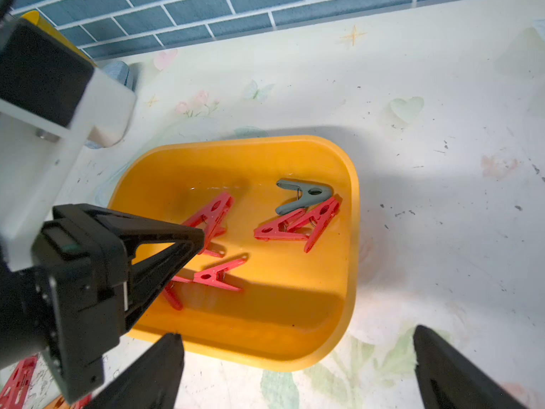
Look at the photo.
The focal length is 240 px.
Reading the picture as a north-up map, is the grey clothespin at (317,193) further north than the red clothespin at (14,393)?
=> yes
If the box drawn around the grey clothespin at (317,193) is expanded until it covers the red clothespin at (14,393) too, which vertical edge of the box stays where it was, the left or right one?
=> right
